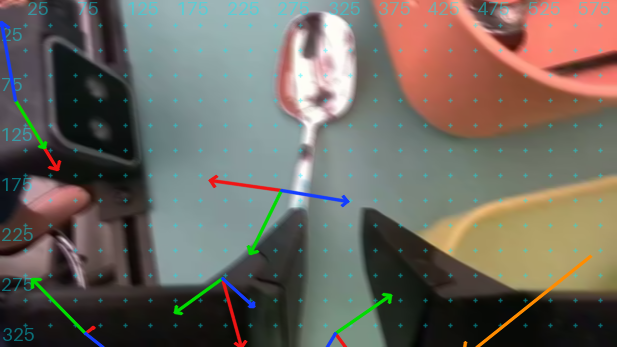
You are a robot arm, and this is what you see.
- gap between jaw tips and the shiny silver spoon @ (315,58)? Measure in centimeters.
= 7.8
